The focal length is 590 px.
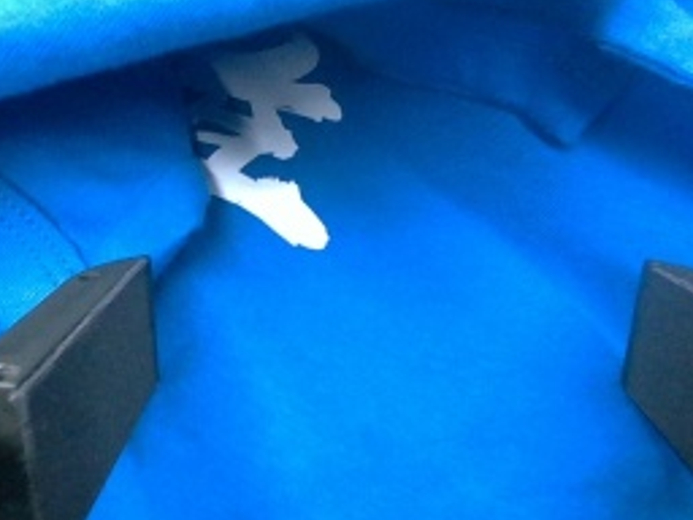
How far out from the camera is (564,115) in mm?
104

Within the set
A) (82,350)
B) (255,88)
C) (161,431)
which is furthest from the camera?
(255,88)

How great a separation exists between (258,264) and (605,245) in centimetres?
5.7

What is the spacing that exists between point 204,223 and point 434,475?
0.055 m

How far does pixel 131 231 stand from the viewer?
9.5cm

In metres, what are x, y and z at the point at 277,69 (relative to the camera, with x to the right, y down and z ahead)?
(-0.014, -0.039, 0.118)

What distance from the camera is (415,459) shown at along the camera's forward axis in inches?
3.33

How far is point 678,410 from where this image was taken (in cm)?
7.7

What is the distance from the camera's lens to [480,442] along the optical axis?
85mm

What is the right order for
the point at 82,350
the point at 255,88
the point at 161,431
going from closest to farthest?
the point at 82,350
the point at 161,431
the point at 255,88

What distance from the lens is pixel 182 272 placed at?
0.316 feet

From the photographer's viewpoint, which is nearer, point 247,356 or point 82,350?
point 82,350

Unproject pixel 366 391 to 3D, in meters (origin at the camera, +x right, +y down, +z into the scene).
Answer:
(0.003, 0.020, 0.089)

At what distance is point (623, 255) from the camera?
95mm

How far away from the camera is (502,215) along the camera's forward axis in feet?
0.332

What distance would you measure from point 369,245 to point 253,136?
3.1 cm

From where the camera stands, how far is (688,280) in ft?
0.248

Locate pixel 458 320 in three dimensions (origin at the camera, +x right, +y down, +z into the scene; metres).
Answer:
(0.018, 0.010, 0.094)

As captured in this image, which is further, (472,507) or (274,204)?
(274,204)

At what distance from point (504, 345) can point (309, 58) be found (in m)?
0.069

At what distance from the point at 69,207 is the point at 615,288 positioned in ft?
0.292

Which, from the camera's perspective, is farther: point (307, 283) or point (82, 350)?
point (307, 283)
